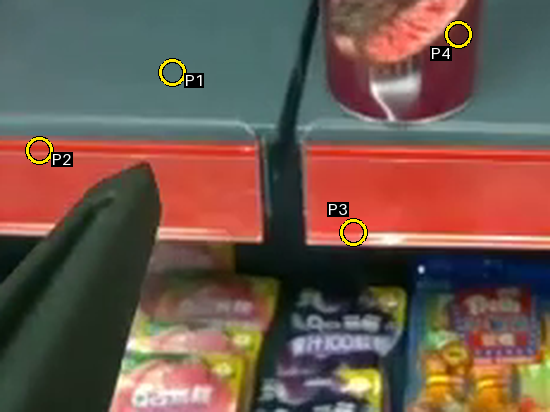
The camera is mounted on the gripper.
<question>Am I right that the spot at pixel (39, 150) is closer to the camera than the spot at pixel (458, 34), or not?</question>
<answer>No.</answer>
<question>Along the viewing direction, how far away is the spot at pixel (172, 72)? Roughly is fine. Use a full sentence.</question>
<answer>From the lens, the spot at pixel (172, 72) is about 0.36 metres away.</answer>
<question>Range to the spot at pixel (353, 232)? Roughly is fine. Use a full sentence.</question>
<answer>In camera coordinates, the spot at pixel (353, 232) has a depth of 0.31 metres.</answer>
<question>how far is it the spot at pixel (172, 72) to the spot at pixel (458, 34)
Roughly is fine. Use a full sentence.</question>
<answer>The distance separating the spot at pixel (172, 72) and the spot at pixel (458, 34) is roughly 0.13 metres.</answer>
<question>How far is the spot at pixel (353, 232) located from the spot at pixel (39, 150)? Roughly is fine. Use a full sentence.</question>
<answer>The straight-line distance between the spot at pixel (353, 232) and the spot at pixel (39, 150) is 0.13 metres.</answer>
